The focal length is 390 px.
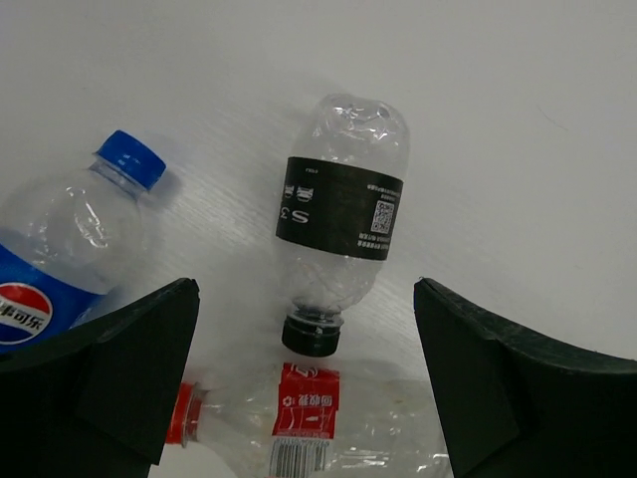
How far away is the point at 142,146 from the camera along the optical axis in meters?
0.194

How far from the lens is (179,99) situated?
23.3 cm

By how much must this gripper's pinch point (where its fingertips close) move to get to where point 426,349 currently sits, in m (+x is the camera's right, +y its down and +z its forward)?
(0.043, 0.020, -0.014)

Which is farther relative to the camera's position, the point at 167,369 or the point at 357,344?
the point at 357,344

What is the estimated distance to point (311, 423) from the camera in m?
0.187

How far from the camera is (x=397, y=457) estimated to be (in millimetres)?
194

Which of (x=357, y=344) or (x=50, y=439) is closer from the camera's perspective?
(x=50, y=439)

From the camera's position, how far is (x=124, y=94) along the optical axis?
227 mm

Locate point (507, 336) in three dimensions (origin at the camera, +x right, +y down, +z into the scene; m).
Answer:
(0.042, 0.021, 0.088)

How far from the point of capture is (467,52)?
0.903 ft

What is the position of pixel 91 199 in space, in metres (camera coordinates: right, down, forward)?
(-0.108, -0.021, 0.181)

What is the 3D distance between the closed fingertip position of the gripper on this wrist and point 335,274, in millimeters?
45

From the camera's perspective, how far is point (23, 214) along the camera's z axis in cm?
16.7

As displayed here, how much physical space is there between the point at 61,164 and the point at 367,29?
0.686ft

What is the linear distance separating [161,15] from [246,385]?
22.9 cm

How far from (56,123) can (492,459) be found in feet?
0.849

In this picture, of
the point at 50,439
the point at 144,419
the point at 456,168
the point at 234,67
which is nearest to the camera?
the point at 50,439

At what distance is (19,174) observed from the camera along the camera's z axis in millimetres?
214

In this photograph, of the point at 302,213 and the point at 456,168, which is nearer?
the point at 302,213

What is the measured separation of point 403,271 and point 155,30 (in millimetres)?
214

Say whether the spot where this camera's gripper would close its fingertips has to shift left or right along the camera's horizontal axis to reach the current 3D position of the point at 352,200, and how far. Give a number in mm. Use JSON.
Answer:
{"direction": "right", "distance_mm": 21}

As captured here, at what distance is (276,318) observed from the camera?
236 mm

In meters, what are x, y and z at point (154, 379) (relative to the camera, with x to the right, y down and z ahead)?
(-0.049, 0.039, 0.113)

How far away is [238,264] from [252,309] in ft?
0.092

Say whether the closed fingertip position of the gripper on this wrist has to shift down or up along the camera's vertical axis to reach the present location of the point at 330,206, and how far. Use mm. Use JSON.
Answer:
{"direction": "up", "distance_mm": 35}

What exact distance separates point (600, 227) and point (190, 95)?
0.303 m

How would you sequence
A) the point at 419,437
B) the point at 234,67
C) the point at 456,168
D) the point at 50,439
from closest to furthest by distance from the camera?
the point at 50,439 < the point at 419,437 < the point at 234,67 < the point at 456,168
